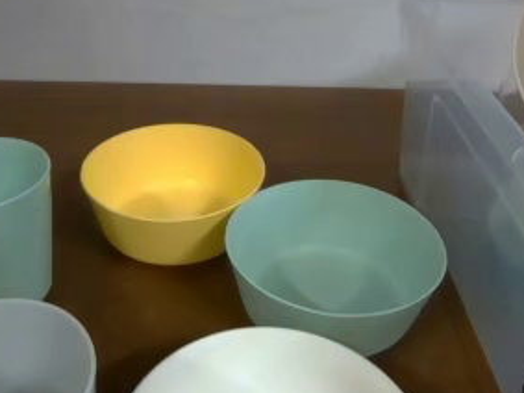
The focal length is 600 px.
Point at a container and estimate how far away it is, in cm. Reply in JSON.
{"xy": [337, 251], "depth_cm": 38.9}
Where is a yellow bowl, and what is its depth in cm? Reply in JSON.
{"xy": [173, 173], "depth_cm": 44.7}
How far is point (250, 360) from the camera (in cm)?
26.9
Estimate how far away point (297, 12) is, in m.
0.59
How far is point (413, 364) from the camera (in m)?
0.32
